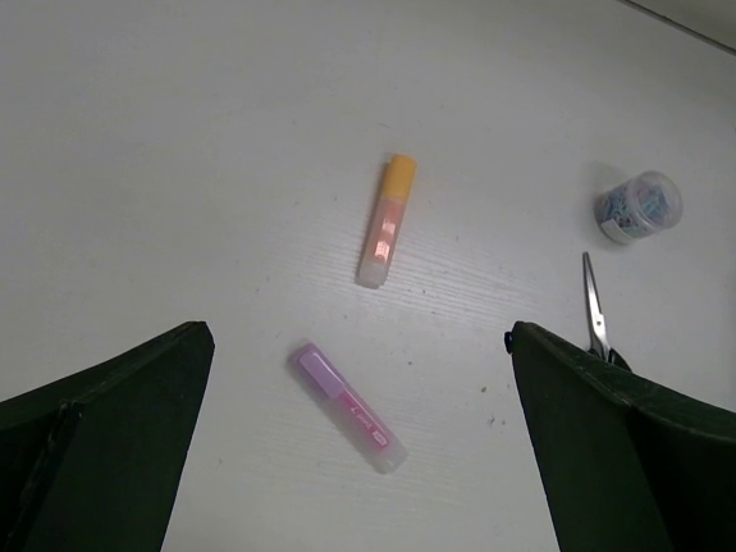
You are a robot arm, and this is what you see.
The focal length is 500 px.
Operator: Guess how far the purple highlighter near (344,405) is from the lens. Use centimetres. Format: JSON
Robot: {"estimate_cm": 38.0}
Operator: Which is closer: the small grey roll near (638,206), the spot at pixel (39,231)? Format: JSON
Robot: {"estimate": "spot at pixel (39,231)"}
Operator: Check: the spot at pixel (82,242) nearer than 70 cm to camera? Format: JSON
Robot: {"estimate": true}
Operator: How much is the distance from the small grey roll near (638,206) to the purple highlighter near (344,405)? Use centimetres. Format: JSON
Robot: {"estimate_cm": 32.3}
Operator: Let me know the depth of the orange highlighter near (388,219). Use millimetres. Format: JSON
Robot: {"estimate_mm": 422}
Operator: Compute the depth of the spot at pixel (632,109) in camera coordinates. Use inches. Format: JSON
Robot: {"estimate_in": 21.8}
